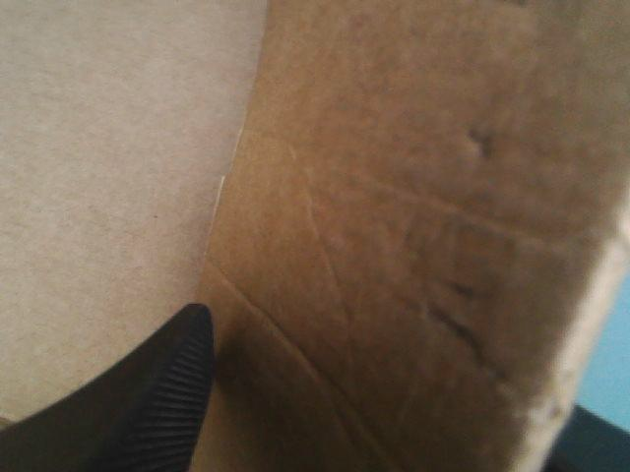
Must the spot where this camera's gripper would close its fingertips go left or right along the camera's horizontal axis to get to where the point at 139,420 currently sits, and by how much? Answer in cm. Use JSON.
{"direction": "left", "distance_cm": 2.8}

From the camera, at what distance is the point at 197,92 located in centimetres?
16.1

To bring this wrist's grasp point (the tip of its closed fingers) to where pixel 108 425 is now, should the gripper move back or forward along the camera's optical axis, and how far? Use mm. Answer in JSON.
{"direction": "back", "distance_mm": 53}

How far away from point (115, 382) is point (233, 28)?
0.12m

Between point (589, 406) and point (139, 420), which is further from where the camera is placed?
point (589, 406)

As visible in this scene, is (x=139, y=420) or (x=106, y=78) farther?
(x=106, y=78)

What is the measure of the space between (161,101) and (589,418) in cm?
14.5

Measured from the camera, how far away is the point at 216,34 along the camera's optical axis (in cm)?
15.8

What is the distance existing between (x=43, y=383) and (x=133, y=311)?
0.148 ft

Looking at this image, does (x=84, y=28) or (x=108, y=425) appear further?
(x=84, y=28)

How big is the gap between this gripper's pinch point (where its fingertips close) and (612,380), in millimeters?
100

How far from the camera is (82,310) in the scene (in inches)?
6.84

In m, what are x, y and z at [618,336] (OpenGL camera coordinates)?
(0.095, -0.038, -0.152)

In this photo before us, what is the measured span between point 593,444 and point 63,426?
73 millimetres

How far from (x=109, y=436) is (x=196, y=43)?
0.13 meters

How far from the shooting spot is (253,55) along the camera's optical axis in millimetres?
157

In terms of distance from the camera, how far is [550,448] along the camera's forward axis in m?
0.06

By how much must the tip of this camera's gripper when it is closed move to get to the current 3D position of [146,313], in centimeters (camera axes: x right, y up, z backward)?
(-6.0, -0.3, -4.9)

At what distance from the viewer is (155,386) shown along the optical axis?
3.25 inches

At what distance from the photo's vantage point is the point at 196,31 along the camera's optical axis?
159 millimetres

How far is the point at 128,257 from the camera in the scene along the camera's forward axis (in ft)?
0.56

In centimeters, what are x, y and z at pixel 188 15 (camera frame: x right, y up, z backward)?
(-4.1, 6.4, -15.9)

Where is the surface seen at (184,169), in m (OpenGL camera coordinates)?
(-0.044, 0.015, -0.164)

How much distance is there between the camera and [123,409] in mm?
74
